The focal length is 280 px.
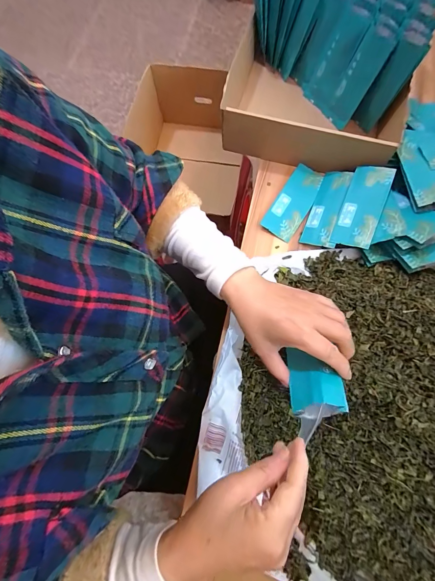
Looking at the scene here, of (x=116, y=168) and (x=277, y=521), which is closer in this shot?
(x=277, y=521)

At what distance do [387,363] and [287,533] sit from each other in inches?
8.10

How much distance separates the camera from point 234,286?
29.0cm

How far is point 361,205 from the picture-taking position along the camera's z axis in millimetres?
428

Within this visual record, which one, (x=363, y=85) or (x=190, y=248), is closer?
(x=190, y=248)

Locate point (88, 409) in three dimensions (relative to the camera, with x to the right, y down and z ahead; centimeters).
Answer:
(-8.8, 8.0, 19.1)

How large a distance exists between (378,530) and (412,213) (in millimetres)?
384

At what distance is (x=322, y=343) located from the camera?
263 mm

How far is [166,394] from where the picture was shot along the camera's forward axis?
321mm

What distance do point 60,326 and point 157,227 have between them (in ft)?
0.57

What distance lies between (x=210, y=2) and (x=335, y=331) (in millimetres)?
2212

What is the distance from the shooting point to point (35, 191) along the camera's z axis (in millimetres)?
178

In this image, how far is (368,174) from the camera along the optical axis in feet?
1.43

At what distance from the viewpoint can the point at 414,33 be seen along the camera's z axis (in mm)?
405

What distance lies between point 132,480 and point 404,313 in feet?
1.37

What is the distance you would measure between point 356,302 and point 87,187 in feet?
1.04

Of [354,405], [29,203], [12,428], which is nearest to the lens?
[12,428]

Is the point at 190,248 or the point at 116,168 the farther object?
the point at 190,248

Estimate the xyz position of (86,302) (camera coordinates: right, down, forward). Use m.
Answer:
(-0.091, 0.008, 0.196)

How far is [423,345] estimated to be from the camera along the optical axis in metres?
0.30

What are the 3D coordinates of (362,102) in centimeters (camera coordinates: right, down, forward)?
(24.8, -32.2, 48.2)

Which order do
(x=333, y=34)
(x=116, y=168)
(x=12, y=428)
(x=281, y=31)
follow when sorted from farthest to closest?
(x=281, y=31)
(x=333, y=34)
(x=116, y=168)
(x=12, y=428)

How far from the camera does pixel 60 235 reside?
0.19 metres
